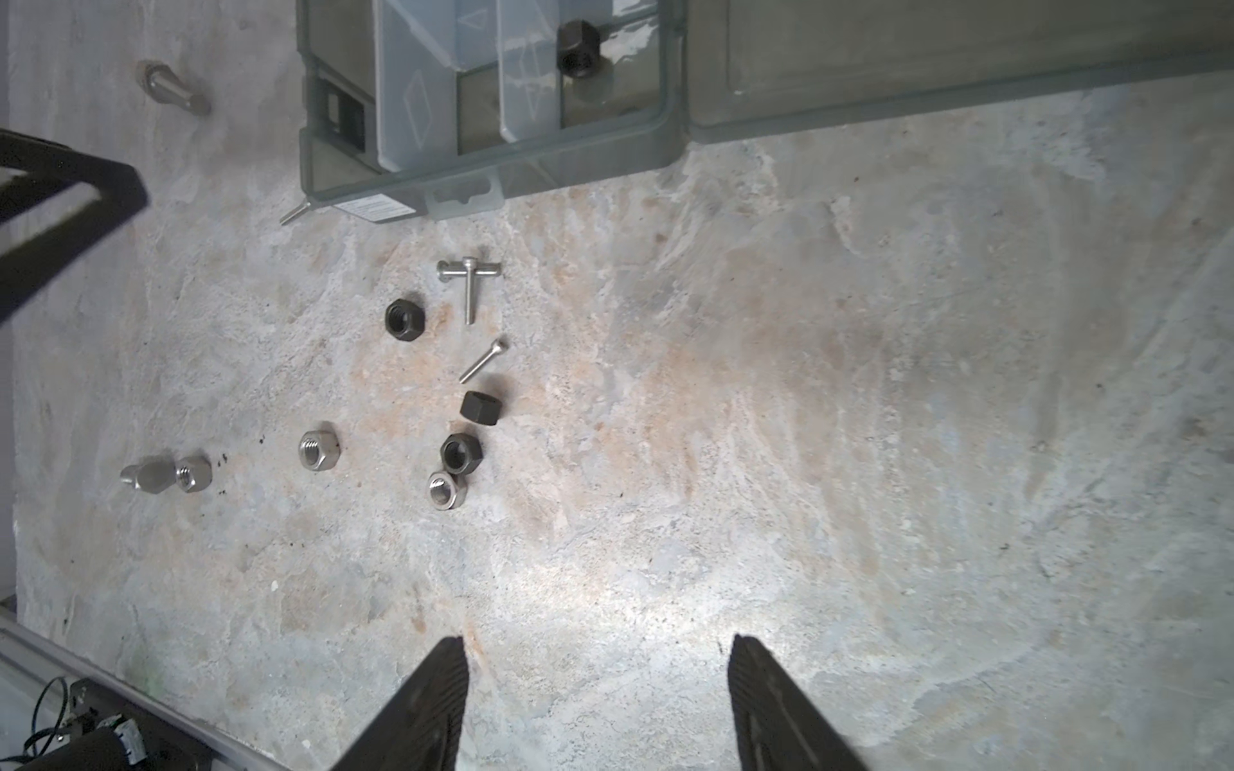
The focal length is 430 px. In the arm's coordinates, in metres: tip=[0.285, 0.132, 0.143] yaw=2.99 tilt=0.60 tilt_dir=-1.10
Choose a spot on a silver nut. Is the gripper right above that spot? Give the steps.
Silver nut: at (319, 443)
Where the gripper would land: (688, 522)
Error right in the image: about -0.241 m
Error up in the image: about 0.035 m
Image right, in the arm's axes = (cos(yaw), sin(yaw)) = (cos(2.99), sin(2.99)) = (-0.989, 0.151)
Image up, in the arm's axes = (-sin(yaw), cos(yaw)) = (-0.151, -0.989)
Move = error right * image right + error up * image up = -0.241 * (-0.989, 0.151) + 0.035 * (-0.151, -0.989) = (0.233, -0.071) m
New position = tip + move = (0.285, 0.132) + (0.233, -0.071) = (0.518, 0.061) m
Length of the move = sqrt(0.233^2 + (-0.071)^2) = 0.244 m
Lined up (within 0.02 m)? 0.244 >= 0.02, so no
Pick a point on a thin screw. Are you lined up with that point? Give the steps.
Thin screw: at (499, 346)
Where the gripper would land: (688, 522)
Error right in the image: about -0.102 m
Error up in the image: about 0.087 m
Image right, in the arm's axes = (cos(yaw), sin(yaw)) = (cos(2.99), sin(2.99)) = (-0.989, 0.151)
Image up, in the arm's axes = (-sin(yaw), cos(yaw)) = (-0.151, -0.989)
Move = error right * image right + error up * image up = -0.102 * (-0.989, 0.151) + 0.087 * (-0.151, -0.989) = (0.088, -0.101) m
New position = tip + move = (0.285, 0.132) + (0.088, -0.101) = (0.373, 0.031) m
Length of the move = sqrt(0.088^2 + (-0.101)^2) = 0.134 m
Lined up (within 0.02 m)? 0.134 >= 0.02, so no
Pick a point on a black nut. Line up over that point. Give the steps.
Black nut: at (482, 408)
Where the gripper would land: (688, 522)
Error right in the image: about -0.105 m
Error up in the image: about 0.054 m
Image right, in the arm's axes = (cos(yaw), sin(yaw)) = (cos(2.99), sin(2.99)) = (-0.989, 0.151)
Image up, in the arm's axes = (-sin(yaw), cos(yaw)) = (-0.151, -0.989)
Move = error right * image right + error up * image up = -0.105 * (-0.989, 0.151) + 0.054 * (-0.151, -0.989) = (0.096, -0.069) m
New position = tip + move = (0.285, 0.132) + (0.096, -0.069) = (0.381, 0.063) m
Length of the move = sqrt(0.096^2 + (-0.069)^2) = 0.118 m
Lined up to begin with (within 0.02 m)? 0.118 >= 0.02, so no
